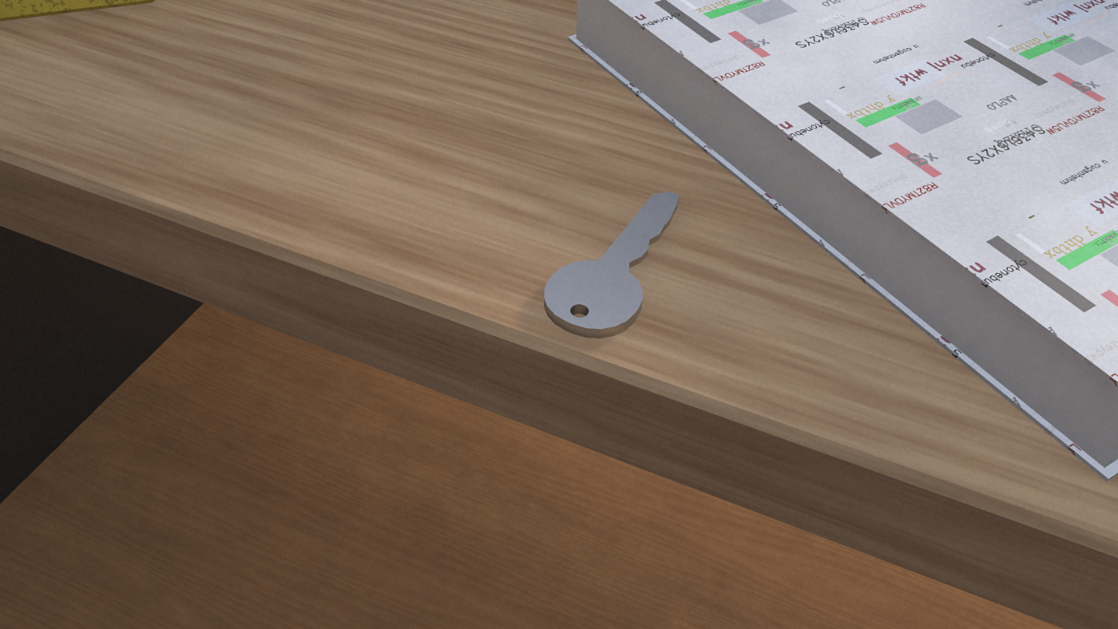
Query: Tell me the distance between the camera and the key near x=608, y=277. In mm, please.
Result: 231
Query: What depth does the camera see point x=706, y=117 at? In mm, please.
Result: 265
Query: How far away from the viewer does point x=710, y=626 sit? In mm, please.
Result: 1015
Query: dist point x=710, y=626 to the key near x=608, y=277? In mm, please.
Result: 853
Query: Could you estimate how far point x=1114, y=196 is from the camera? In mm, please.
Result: 225
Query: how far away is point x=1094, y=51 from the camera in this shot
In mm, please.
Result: 268
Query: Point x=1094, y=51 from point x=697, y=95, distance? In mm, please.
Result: 102
